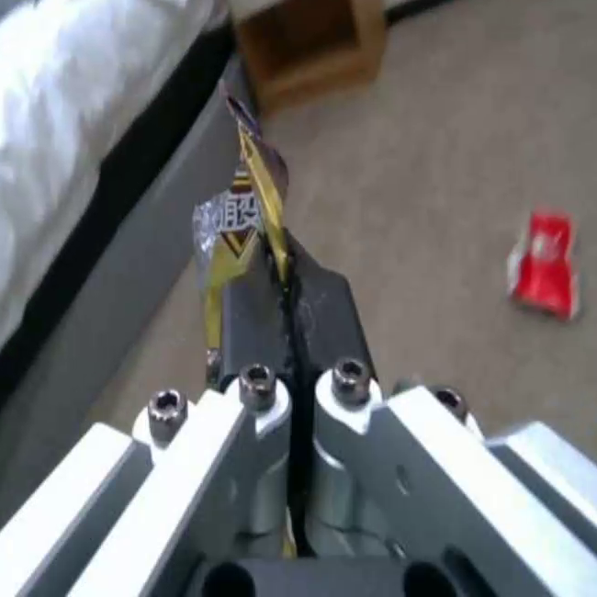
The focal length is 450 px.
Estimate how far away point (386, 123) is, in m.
1.21
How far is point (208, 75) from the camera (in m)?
1.41
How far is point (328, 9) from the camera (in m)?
1.61
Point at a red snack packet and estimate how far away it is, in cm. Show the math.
Position in the image: (546, 261)
Edge pixels: (542, 212), (542, 310)
Span in pixels = 310 - 212 = 98 px
Actual span ≈ 14.5 cm
Depth = focal length * actual span / span in pixels = 450 * 14.5 / 98 = 66.6 cm
